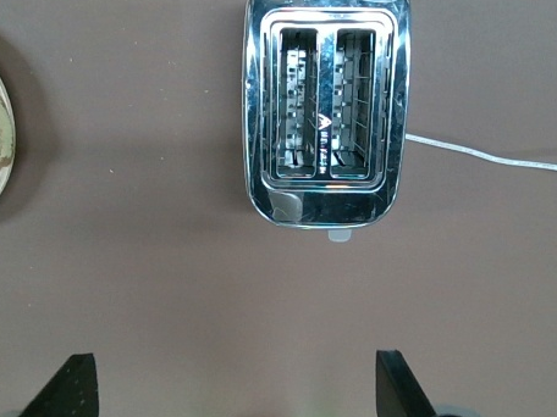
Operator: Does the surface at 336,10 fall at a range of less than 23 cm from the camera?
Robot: no
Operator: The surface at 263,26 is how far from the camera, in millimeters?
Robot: 419
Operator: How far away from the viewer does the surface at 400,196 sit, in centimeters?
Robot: 64.7
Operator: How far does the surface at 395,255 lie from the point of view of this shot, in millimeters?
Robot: 671
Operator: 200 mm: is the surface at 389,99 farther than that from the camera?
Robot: yes
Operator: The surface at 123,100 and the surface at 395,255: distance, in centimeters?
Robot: 42.7
